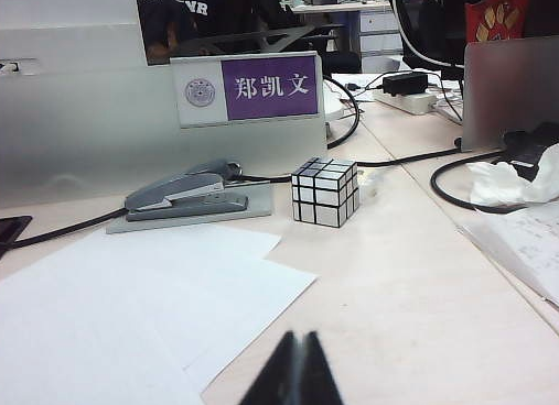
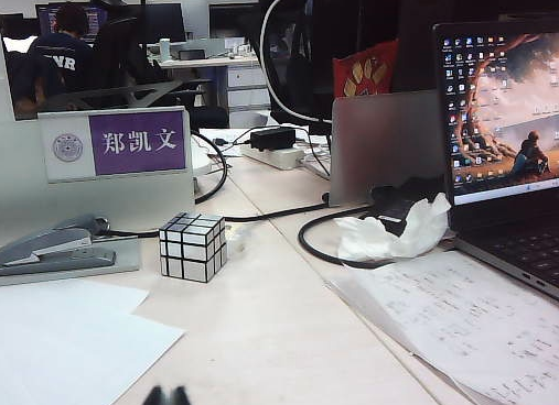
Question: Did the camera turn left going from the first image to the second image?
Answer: No.

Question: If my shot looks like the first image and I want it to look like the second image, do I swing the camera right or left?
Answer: Right.

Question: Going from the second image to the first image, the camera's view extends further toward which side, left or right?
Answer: Left.

